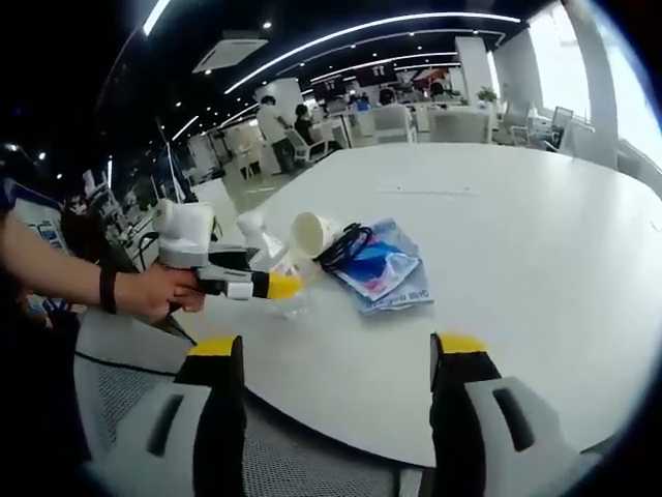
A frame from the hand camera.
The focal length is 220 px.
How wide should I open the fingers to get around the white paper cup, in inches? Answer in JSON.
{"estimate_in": 2.8}
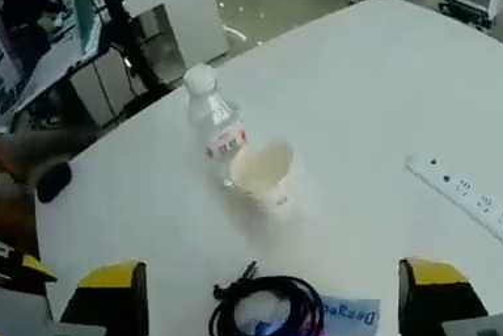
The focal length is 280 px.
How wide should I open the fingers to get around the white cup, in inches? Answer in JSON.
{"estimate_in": 2.5}
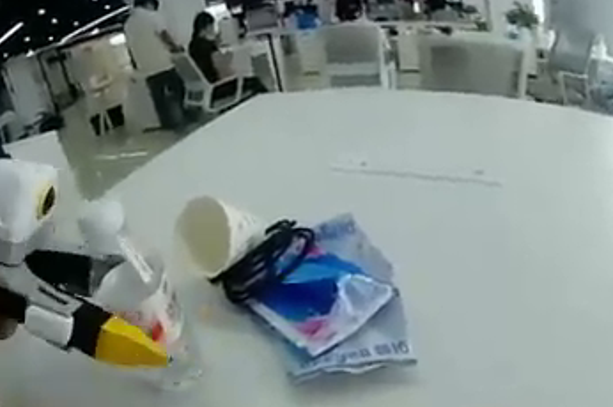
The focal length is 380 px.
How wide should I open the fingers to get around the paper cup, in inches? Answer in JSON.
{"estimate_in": 2.9}
